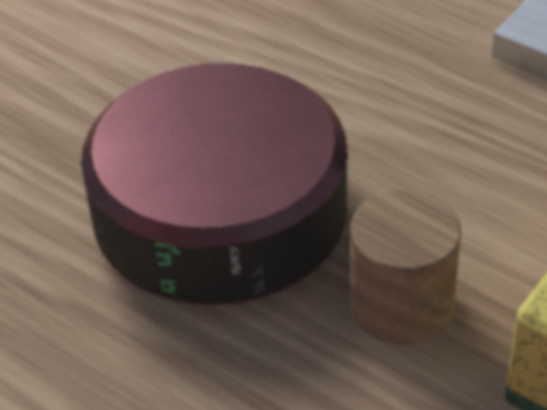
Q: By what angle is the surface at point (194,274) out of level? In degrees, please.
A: 90
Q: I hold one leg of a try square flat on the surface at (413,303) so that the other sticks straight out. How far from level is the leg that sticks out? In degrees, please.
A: 0
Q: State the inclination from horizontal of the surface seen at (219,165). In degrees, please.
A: 0
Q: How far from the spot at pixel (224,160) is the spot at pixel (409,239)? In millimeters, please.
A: 66
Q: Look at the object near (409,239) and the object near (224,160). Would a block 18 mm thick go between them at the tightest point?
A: no
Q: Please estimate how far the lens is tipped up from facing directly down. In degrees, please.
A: 45
